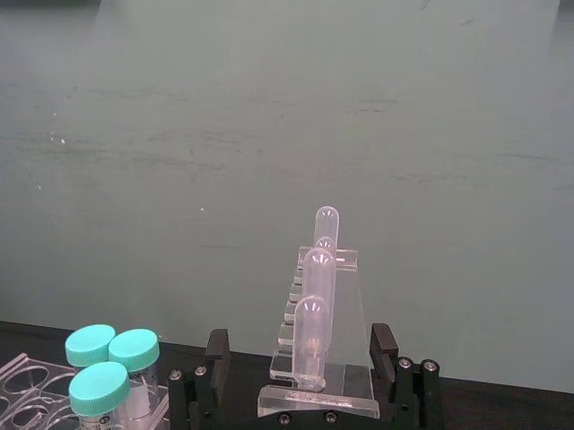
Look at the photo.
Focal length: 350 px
does the point at (297,123) exceed 130 cm in distance from the camera
Format: JSON
Answer:
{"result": false}
Estimate the camera's range to the point at (46,407). (Unit: centimetres) Format: JSON
Answer:
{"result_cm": 29.0}
Estimate the distance between the camera and the point at (454,69). (Unit: centimetres) Format: JSON
Answer:
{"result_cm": 61.0}
The point at (18,80) farther than the point at (274,16) by in centimetres? Format: JSON
Answer:
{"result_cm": 12.0}
Depth of the point at (518,225) from the viewer in centimetres? Format: JSON
Answer:
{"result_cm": 67.1}
At what distance from the camera does the point at (192,142) appear in centimetres? Format: JSON
Answer:
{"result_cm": 73.1}
Let me check the distance from the point at (18,80) to the point at (274,16). (Unit: centimetres) Format: JSON
Answer:
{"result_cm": 56.9}
